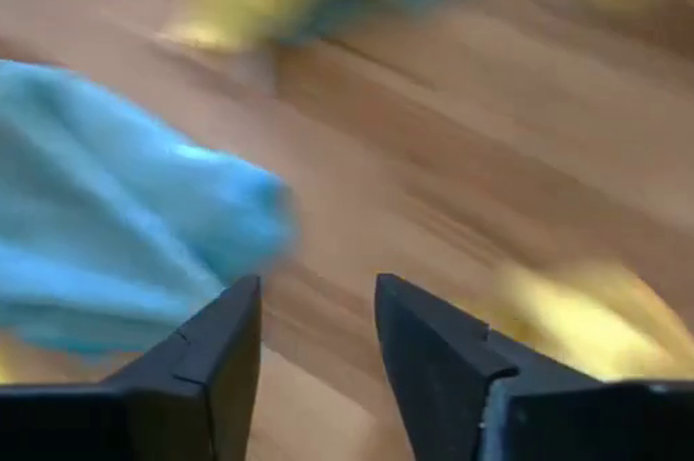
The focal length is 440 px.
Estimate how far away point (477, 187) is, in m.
0.238
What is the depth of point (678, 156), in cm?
21.5
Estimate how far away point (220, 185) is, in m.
0.246
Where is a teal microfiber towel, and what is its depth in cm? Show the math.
Position in the image: (106, 221)
Edge pixels: (77, 351), (143, 112)
Apparent span = sqrt((143 - 77)^2 + (351 - 112)^2) = 248 px
True span ≈ 14.3 cm
Depth = focal length * true span / apparent span = 440 * 14.3 / 248 = 25.4 cm
